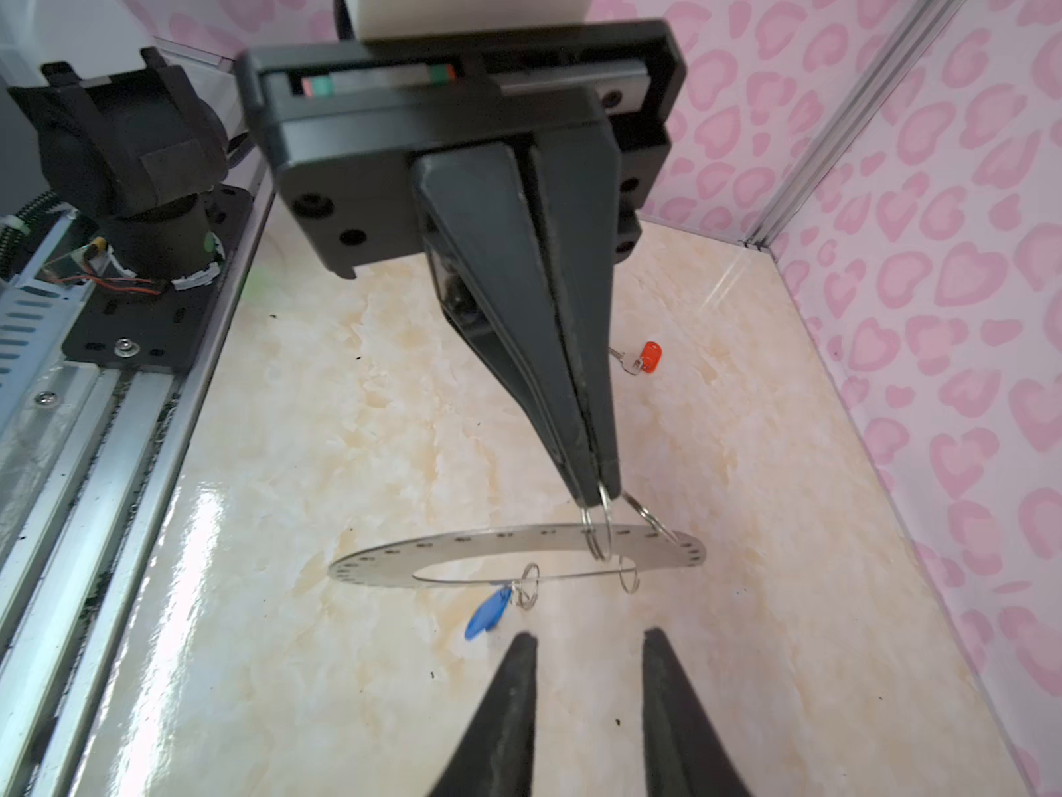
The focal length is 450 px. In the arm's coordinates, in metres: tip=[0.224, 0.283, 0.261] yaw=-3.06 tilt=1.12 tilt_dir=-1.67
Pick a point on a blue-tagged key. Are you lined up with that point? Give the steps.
Blue-tagged key: pixel (486, 615)
Going straight down, the gripper lands at: (447, 714)
Offset right in the image ≈ 0.018 m
Offset up in the image ≈ 0.057 m
Image right, in the arm's axes = (cos(yaw), sin(yaw)) = (cos(-3.06), sin(-3.06)) = (-0.997, -0.082)
Image up, in the arm's axes = (-sin(yaw), cos(yaw)) = (0.082, -0.997)
Move = offset right × image right + offset up × image up = 0.018 × (-0.997, -0.082) + 0.057 × (0.082, -0.997) = (-0.013, -0.058) m
Target = tip + move = (0.224, 0.283) + (-0.013, -0.058) = (0.211, 0.225) m
Distance to move = √((-0.013)² + (-0.058)²) = 0.059 m
Lined up (within 0.02 m)? 0.059 ≥ 0.02, so no
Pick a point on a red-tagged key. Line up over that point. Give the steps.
Red-tagged key: pixel (644, 359)
Going straight down, the gripper lands at: (447, 714)
Offset right in the image ≈ 0.164 m
Offset up in the image ≈ 0.323 m
Image right, in the arm's axes = (cos(yaw), sin(yaw)) = (cos(-3.06), sin(-3.06)) = (-0.997, -0.082)
Image up, in the arm's axes = (-sin(yaw), cos(yaw)) = (0.082, -0.997)
Move = offset right × image right + offset up × image up = 0.164 × (-0.997, -0.082) + 0.323 × (0.082, -0.997) = (-0.137, -0.335) m
Target = tip + move = (0.224, 0.283) + (-0.137, -0.335) = (0.087, -0.052) m
Distance to move = √((-0.137)² + (-0.335)²) = 0.362 m
Lined up before moving (within 0.02 m)? 0.362 ≥ 0.02, so no
